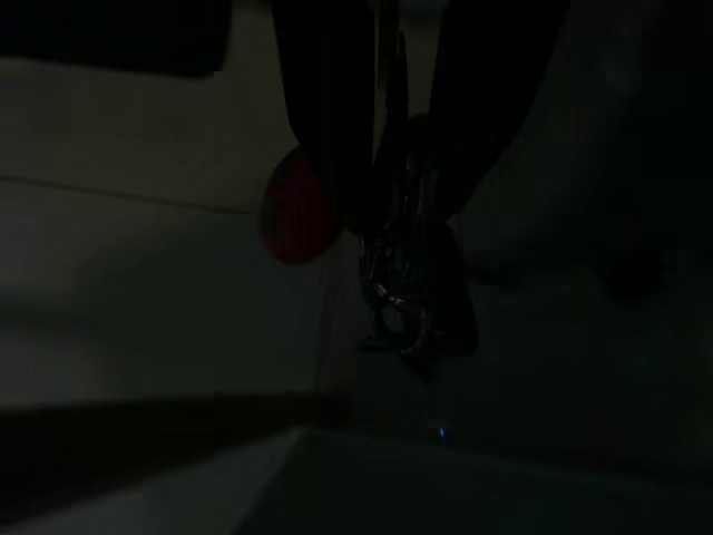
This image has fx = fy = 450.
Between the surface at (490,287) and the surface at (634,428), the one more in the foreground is the surface at (634,428).
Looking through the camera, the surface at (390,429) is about 4.0 inches away.
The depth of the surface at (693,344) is 3.7 inches.
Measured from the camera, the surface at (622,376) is 3.8 inches away.
